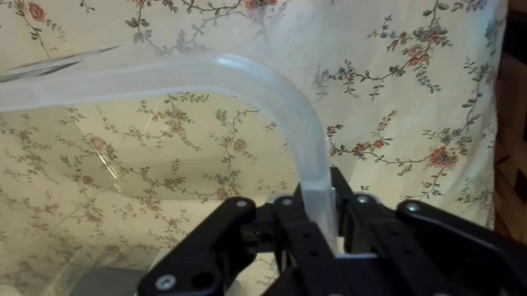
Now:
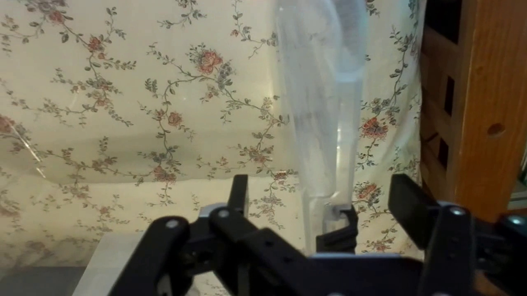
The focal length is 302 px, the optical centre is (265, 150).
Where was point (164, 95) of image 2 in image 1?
[232, 123]
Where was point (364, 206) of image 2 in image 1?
hidden
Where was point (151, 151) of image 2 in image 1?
[216, 173]
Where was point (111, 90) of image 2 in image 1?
[185, 119]
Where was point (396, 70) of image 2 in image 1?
[469, 100]
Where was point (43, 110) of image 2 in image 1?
[129, 134]
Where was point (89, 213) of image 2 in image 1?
[159, 224]
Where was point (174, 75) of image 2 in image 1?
[243, 106]
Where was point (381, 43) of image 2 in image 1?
[454, 73]
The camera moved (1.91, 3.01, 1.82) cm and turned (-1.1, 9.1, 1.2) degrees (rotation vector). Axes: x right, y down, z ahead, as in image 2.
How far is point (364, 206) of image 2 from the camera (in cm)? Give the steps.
Same point in image 1: hidden, so can't triangulate
Depth by eye ≈ 53.6 cm
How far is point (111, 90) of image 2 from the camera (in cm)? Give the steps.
Same point in image 1: (185, 119)
Lens distortion: small
Corrected for the turn = (185, 119) rotated by (1.1, -9.1, -1.2) degrees = (130, 113)
Parallax in y = 113 − 90 = 23 px
Pixels from centre = 113 − 150 = -37 px
Depth = (focal length × move down − pixels from centre × move ahead) ÷ parallax = (302 × 3.01 − (-37) × 1.82) ÷ 23 = (909.02 − (-67.34)) ÷ 23 = 976.36 ÷ 23 = 42.5 cm
